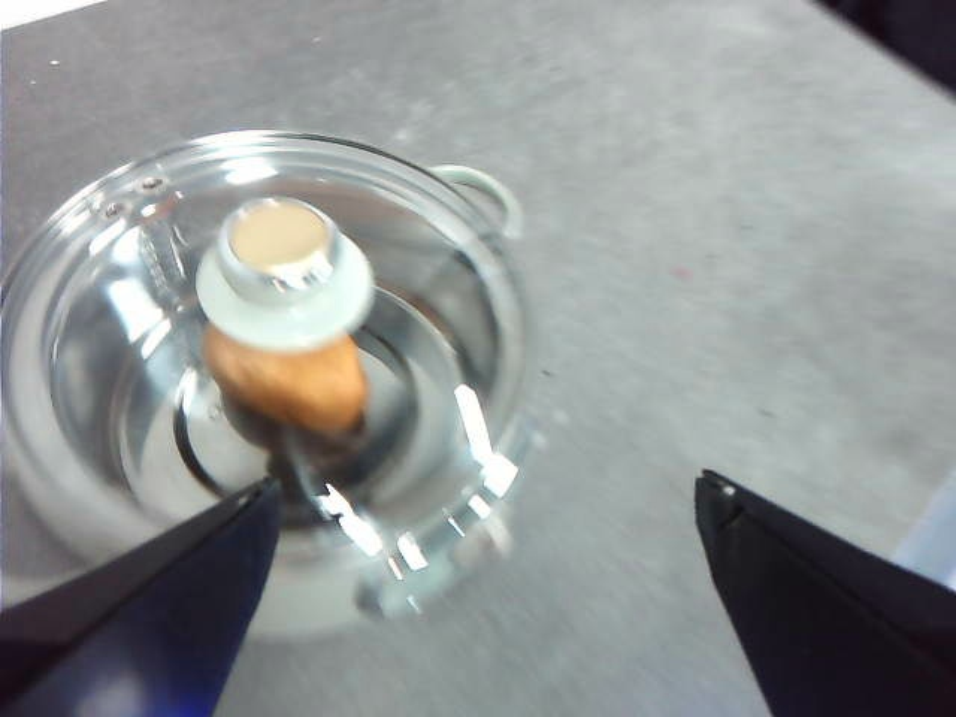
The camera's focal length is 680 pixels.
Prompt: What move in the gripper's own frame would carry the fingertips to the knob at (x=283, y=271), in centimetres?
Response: 8.0cm left, 1.2cm up, 14.4cm forward

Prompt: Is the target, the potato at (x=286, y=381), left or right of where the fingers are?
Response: left

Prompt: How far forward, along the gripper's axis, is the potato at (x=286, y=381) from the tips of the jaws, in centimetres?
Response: approx. 20.2cm

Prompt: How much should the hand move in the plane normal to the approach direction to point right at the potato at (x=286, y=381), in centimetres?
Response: 10.2cm left, 5.8cm down

